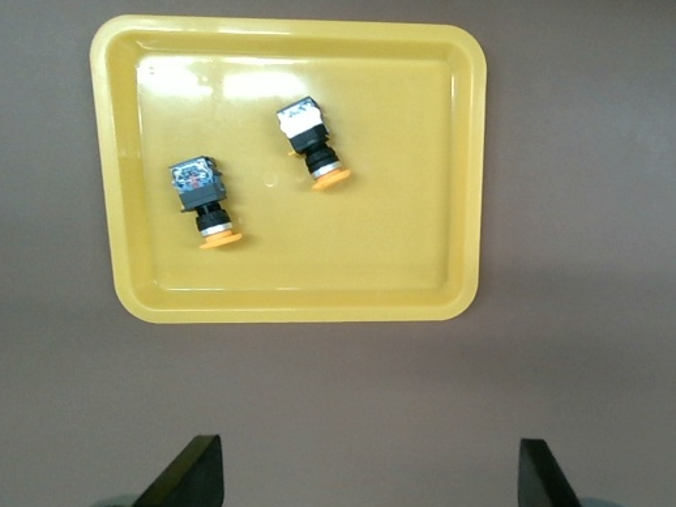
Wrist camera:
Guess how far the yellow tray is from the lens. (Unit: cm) 49.0 centimeters.
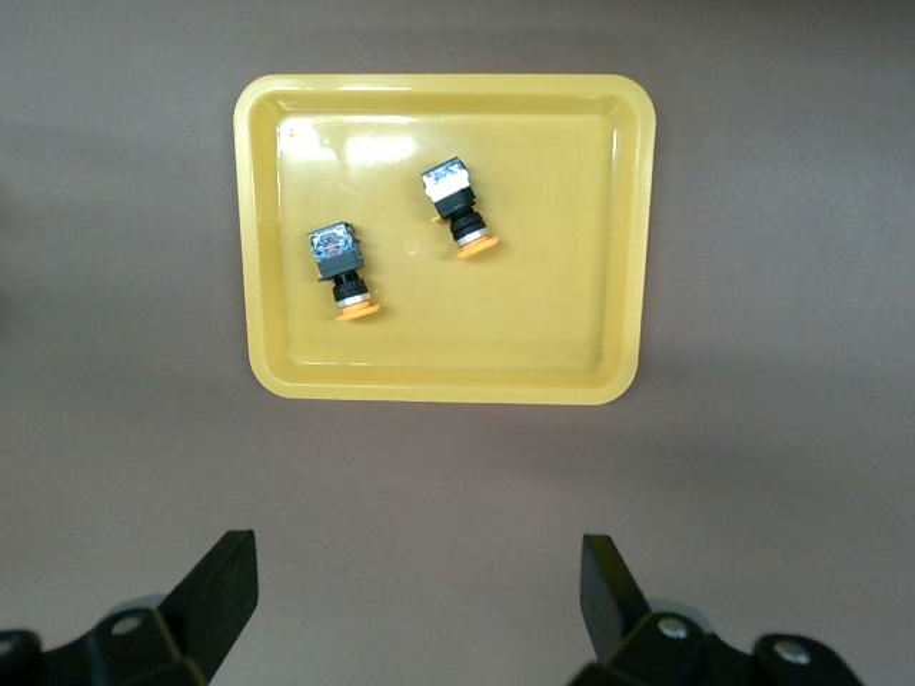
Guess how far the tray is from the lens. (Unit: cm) 48.4 centimeters.
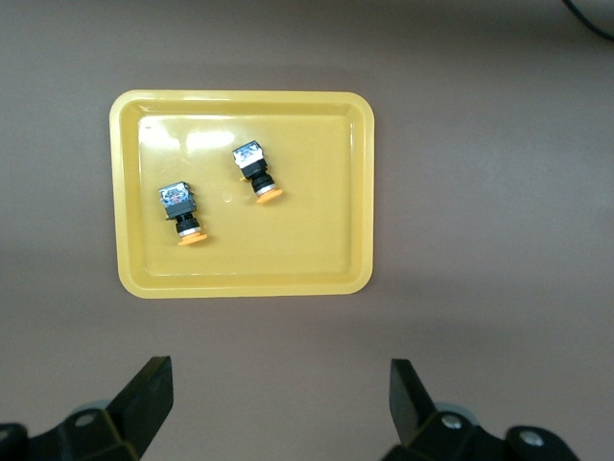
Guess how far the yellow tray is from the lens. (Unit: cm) 51.1 centimeters.
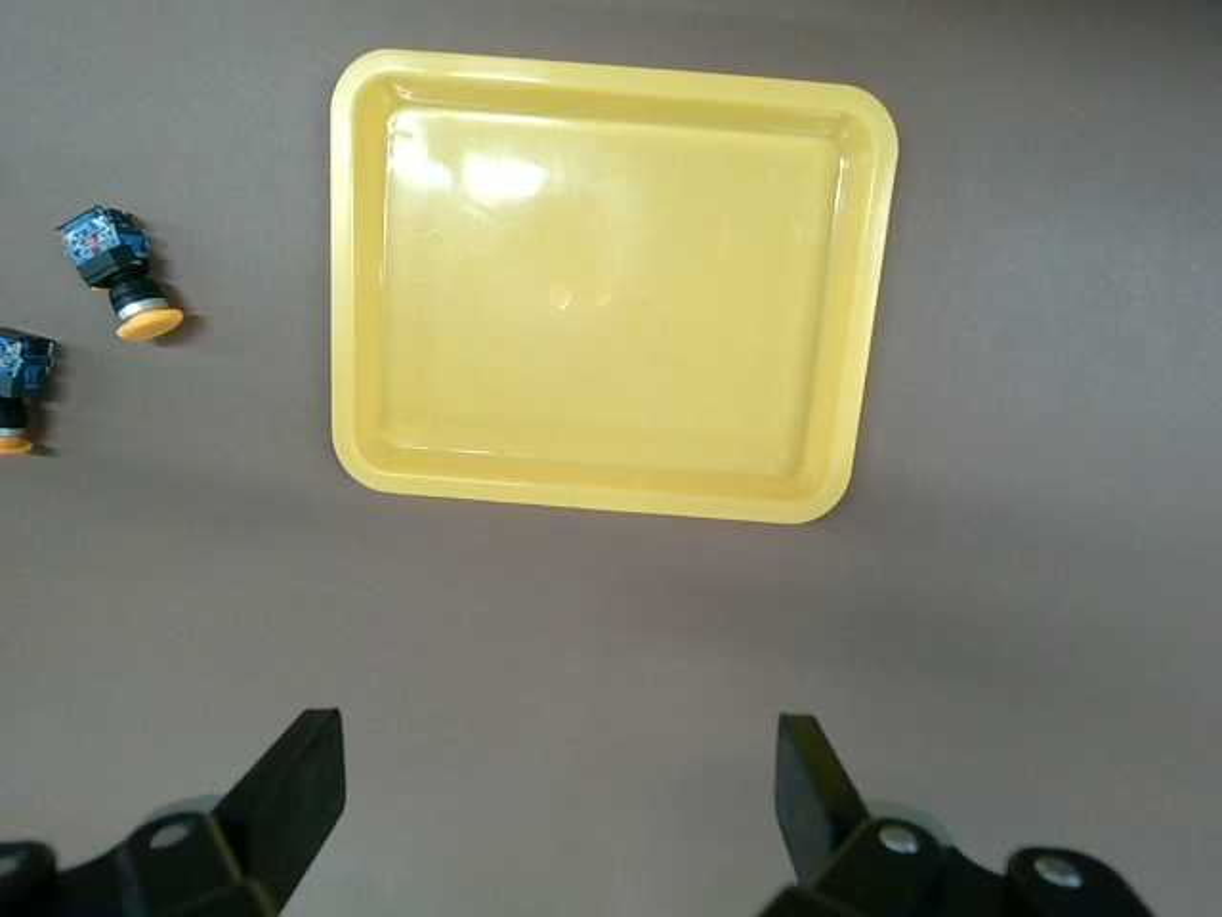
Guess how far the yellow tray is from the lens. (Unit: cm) 47.3 centimeters.
